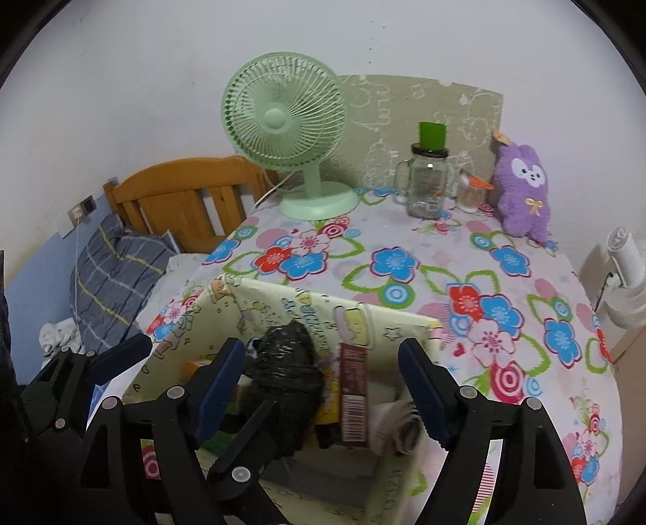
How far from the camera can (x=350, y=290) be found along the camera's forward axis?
331 mm

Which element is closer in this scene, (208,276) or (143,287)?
(208,276)

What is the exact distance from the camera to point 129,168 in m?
0.75

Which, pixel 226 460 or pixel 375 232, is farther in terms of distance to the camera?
pixel 375 232

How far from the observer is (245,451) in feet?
0.26

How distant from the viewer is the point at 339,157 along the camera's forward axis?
1.862 ft

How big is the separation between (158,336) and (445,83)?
28.07 inches

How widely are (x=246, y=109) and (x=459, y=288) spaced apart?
42.4 cm

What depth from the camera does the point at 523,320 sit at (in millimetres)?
250

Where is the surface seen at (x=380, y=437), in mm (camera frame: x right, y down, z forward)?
(32, 88, 113)

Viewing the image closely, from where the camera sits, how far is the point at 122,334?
605 millimetres

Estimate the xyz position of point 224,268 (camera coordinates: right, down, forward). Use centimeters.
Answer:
(-16.2, -1.4, 39.9)

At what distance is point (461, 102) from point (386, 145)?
0.22 metres

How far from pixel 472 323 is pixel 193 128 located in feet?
2.75

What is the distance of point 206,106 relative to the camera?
534mm

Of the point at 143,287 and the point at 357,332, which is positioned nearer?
the point at 357,332

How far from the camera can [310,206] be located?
19.35 inches
